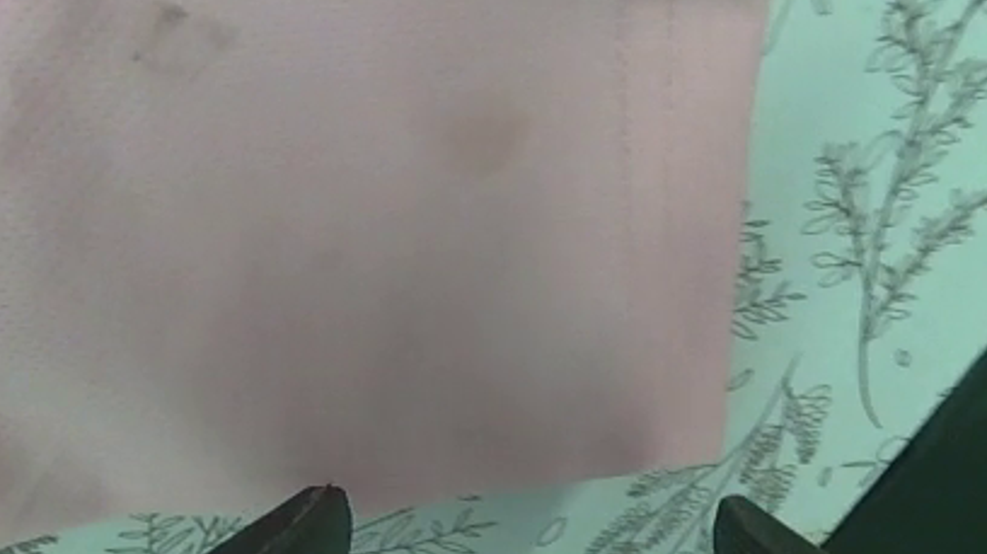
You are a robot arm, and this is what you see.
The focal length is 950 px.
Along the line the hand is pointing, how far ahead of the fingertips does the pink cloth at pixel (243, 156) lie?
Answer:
Close to 27 millimetres.
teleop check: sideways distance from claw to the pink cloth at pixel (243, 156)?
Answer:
About 39 millimetres to the left, I think.
